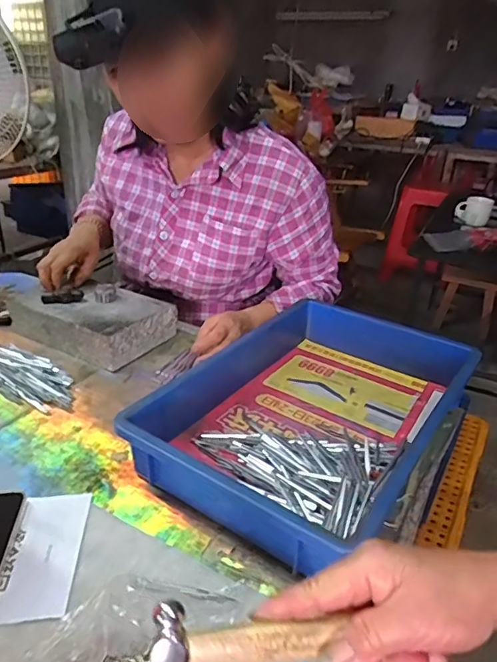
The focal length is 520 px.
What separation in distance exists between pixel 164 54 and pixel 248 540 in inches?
24.07

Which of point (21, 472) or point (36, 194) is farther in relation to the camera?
point (36, 194)

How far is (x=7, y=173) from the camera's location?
1662 millimetres

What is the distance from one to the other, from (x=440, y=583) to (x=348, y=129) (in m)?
2.465

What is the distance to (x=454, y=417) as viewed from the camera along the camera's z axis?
700 millimetres

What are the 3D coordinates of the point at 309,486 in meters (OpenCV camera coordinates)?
(0.063, 0.161, 0.534)

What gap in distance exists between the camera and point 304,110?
88.36 inches

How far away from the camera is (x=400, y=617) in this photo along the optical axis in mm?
262

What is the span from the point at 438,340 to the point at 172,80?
521 millimetres

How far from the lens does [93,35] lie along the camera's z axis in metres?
0.549

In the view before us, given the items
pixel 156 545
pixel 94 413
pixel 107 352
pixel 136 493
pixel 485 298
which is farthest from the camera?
pixel 485 298

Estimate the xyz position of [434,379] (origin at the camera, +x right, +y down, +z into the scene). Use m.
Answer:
(0.277, 0.072, 0.767)

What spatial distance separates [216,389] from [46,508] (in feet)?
0.840

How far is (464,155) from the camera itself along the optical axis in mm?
2099

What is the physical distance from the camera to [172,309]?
851mm

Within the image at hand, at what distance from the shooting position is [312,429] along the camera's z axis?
655 millimetres

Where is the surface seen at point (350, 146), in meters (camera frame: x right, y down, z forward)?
(0.502, -0.908, 2.532)

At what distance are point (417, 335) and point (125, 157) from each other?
1.807 ft

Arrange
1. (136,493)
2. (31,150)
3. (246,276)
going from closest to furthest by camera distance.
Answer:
(136,493), (246,276), (31,150)

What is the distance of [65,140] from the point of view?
1.556 meters

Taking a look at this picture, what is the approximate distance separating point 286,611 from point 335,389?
18.54 inches

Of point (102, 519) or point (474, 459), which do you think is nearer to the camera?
point (102, 519)

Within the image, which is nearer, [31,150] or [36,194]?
[31,150]
